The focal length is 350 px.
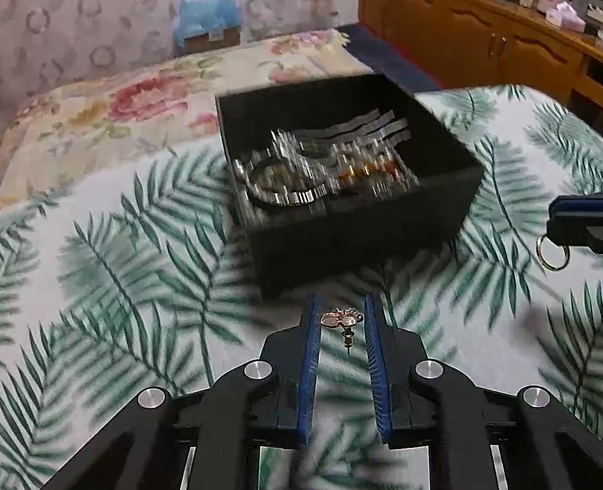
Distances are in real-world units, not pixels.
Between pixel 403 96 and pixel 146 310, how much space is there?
0.214 metres

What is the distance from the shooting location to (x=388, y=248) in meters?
0.187

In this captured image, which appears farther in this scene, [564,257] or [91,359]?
[564,257]

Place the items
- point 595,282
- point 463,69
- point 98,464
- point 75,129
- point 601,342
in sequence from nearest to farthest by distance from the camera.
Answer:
1. point 98,464
2. point 601,342
3. point 595,282
4. point 75,129
5. point 463,69

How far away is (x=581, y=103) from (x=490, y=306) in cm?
135.5

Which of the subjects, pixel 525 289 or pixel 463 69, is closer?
pixel 525 289

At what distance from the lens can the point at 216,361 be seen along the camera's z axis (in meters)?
0.165

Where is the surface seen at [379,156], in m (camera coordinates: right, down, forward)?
(0.052, -0.060, 0.226)

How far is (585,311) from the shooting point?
6.44 inches

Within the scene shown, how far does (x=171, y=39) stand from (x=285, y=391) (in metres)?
2.072

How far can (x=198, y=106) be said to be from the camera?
0.894 metres

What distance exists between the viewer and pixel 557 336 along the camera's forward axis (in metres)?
0.157

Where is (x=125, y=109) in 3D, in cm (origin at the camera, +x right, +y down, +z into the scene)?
(-54.7, -39.1, 91.1)

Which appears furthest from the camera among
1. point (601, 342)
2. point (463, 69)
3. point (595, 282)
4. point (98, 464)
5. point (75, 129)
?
point (463, 69)

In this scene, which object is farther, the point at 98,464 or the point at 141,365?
the point at 141,365

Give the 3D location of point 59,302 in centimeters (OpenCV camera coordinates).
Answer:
(-15.7, 4.0, 18.5)

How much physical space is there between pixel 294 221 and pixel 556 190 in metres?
0.231

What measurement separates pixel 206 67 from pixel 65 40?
111.1 cm

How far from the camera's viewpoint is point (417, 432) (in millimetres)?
67

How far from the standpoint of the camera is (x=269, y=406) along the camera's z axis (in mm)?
77

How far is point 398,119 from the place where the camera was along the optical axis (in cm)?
23.1

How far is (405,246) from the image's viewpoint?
19.2 cm

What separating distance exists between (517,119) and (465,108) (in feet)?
0.200
